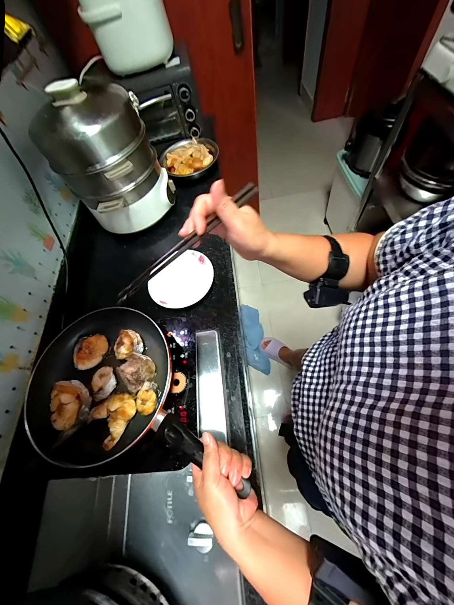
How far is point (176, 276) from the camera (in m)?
0.66
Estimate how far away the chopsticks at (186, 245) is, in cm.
30.5
